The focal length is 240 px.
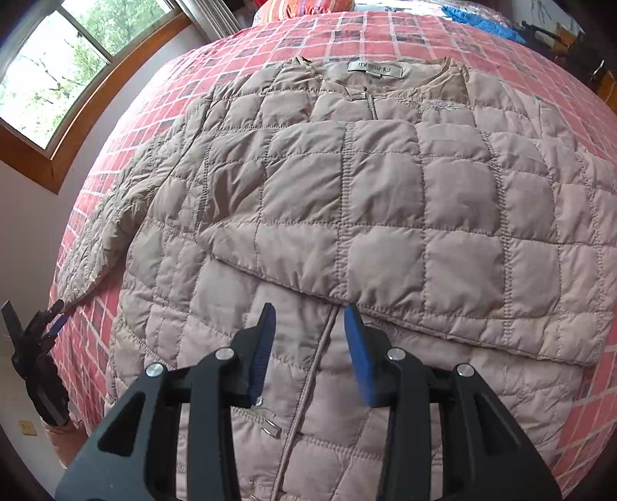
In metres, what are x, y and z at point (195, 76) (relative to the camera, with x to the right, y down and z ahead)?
(-0.264, -0.436, 0.393)

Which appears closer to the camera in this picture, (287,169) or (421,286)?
(421,286)

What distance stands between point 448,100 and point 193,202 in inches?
11.91

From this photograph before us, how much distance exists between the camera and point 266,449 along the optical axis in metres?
0.165

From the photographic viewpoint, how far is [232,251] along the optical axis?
216 millimetres

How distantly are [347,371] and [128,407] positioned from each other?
0.154 metres

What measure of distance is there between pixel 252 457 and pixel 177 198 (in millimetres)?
295

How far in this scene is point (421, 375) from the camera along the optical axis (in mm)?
65

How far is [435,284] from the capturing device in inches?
5.76

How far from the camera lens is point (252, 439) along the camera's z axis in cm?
17.1

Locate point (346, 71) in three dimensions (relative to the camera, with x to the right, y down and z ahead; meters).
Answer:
(0.054, -0.249, 0.238)

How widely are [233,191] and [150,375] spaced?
19.8 cm

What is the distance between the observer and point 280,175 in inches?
8.29

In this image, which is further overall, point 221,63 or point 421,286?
point 221,63

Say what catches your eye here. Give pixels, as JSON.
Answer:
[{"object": "blue cloth", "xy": [481, 21]}, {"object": "beige quilted jacket", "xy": [385, 200]}, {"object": "red plaid bed cover", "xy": [385, 42]}]

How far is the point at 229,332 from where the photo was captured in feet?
0.639

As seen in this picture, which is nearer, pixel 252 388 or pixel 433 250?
pixel 252 388

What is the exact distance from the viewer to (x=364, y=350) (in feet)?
0.276
